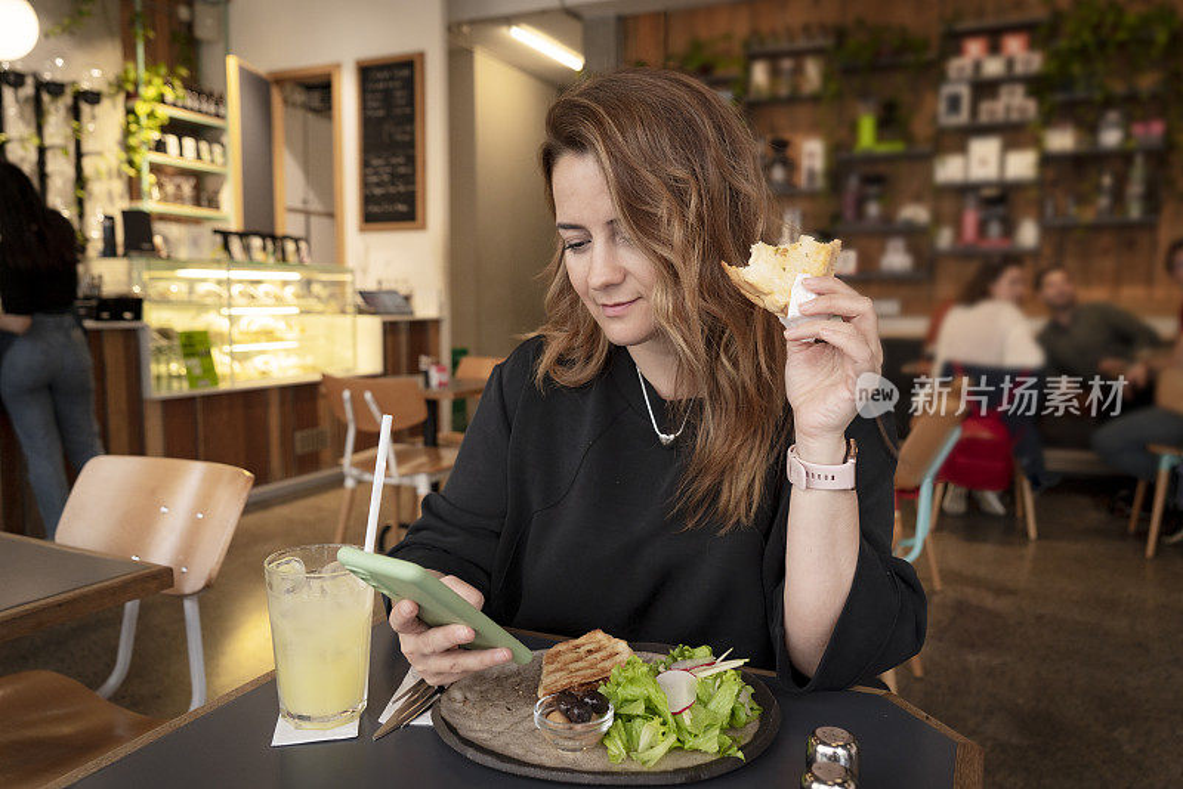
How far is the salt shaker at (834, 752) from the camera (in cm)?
59.3
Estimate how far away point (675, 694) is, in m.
0.723
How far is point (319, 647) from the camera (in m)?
0.769
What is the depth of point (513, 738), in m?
0.688
